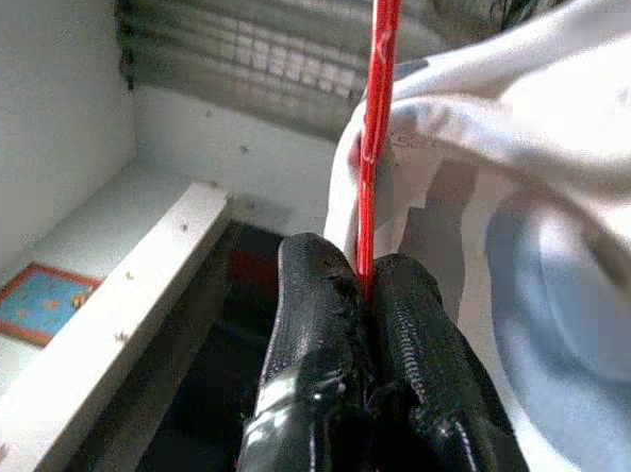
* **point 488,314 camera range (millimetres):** 134
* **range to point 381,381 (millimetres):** 64
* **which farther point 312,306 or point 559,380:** point 559,380
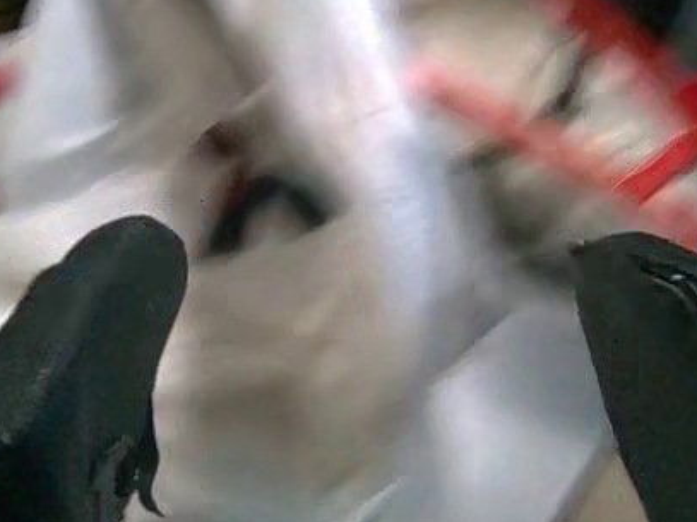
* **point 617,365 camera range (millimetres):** 87
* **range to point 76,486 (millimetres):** 65
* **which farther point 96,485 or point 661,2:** point 661,2
